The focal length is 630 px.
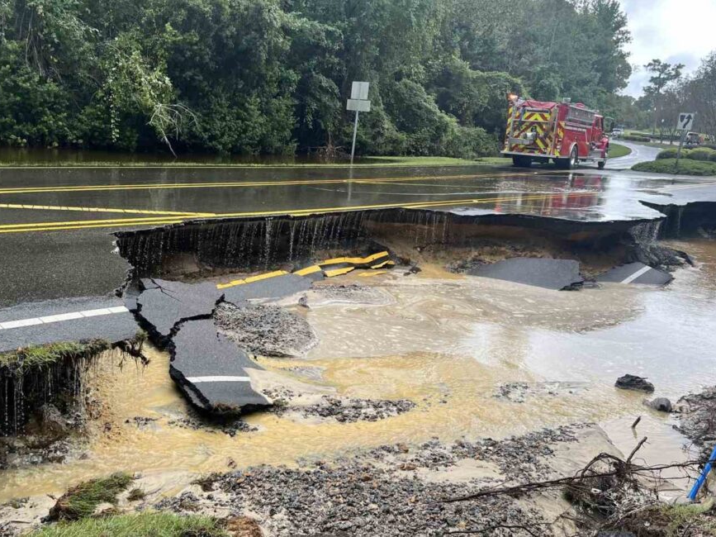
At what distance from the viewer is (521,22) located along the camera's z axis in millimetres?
49319

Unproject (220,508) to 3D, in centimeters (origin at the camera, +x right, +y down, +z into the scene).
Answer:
(-86, 149, 388)

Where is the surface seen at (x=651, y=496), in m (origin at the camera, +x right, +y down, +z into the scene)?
(2.17, 1.68, 4.78)

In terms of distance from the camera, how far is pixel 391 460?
4.71m

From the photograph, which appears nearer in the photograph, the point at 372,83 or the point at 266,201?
the point at 266,201

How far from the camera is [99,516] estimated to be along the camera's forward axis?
3.64 m

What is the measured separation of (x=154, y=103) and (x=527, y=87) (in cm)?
2960

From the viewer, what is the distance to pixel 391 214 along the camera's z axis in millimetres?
11446

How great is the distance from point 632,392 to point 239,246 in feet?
18.1

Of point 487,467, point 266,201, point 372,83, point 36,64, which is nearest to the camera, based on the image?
point 487,467

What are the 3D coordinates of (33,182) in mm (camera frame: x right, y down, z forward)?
(-5702, -1502, 10779)

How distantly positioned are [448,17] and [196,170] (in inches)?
910

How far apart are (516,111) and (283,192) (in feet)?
51.5

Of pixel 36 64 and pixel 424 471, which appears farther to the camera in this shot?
pixel 36 64

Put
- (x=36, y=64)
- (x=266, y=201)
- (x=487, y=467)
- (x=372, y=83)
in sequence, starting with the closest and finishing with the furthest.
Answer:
(x=487, y=467)
(x=266, y=201)
(x=36, y=64)
(x=372, y=83)

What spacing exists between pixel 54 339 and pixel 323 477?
2356 mm

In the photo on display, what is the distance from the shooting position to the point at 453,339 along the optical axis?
7869mm

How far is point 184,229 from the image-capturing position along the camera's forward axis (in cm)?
859

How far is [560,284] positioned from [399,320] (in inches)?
150

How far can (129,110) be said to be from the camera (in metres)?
17.3

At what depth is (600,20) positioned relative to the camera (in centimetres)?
6455

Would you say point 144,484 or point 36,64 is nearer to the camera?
point 144,484

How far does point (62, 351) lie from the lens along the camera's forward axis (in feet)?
15.2
